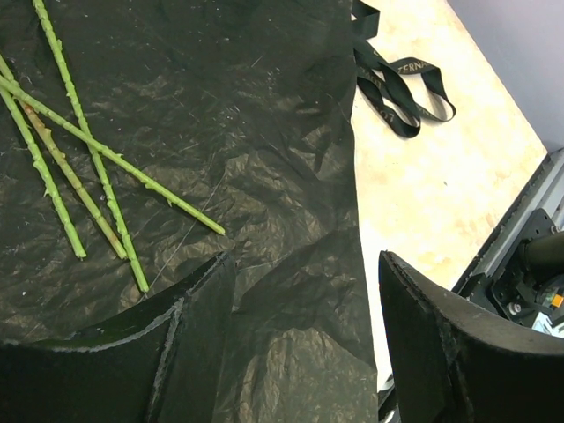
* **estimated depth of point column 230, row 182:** 0.31 m.
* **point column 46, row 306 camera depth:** 0.23 m.
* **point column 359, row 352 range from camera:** 0.30 m.
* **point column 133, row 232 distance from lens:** 0.26 m.
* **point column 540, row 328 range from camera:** 0.43 m.
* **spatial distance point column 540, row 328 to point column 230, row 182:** 0.40 m.
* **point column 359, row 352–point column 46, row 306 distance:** 0.22 m.
